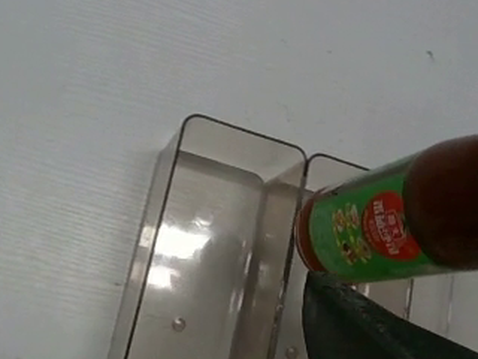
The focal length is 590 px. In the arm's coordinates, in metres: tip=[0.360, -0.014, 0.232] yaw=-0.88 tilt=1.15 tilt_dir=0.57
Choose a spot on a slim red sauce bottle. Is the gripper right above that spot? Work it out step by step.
Slim red sauce bottle: pixel (477, 202)
Spot straight below the gripper: (58, 332)
Offset right in the picture ≈ 0.120 m
Offset up in the picture ≈ 0.034 m
Picture right, in the arm's axes = (cos(yaw), sin(yaw)) = (cos(-0.88), sin(-0.88)) = (0.637, -0.771)
Picture up, in the arm's axes = (-sin(yaw), cos(yaw)) = (0.771, 0.637)
Move = offset right × picture right + offset up × picture up = 0.120 × (0.637, -0.771) + 0.034 × (0.771, 0.637) = (0.103, -0.071) m
Target = tip + move = (0.360, -0.014) + (0.103, -0.071) = (0.463, -0.085) m
Length of the move = √(0.103² + (-0.071)²) = 0.125 m
Lined up (within 0.02 m)? 0.125 ≥ 0.02, so no
